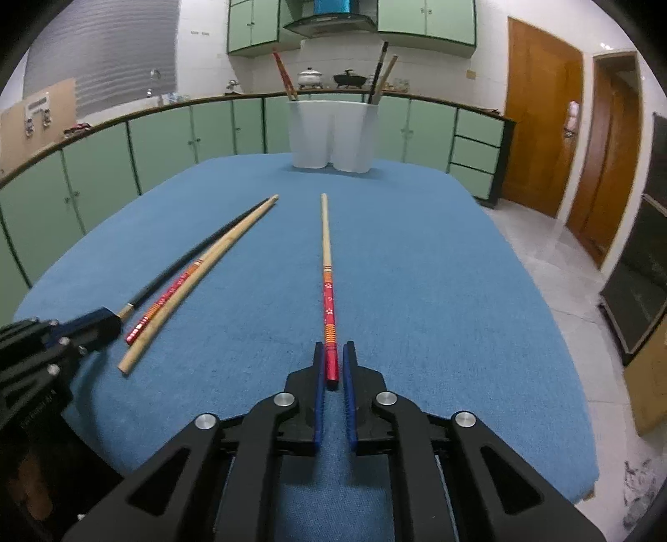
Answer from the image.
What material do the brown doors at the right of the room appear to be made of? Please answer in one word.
Wood

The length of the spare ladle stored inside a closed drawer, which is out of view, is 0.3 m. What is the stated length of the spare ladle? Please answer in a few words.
0.3 m

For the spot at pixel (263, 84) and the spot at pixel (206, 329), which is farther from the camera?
The spot at pixel (263, 84).

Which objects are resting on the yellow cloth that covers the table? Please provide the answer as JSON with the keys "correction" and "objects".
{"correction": "The cloth covering the table is blue, not yellow.", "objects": ["chopsticks", "white containers"]}

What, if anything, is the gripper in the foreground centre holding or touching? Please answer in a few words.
Nothing clearly held; a chopstick lies between its open jaws.

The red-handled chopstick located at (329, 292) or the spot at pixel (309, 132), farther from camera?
The spot at pixel (309, 132).

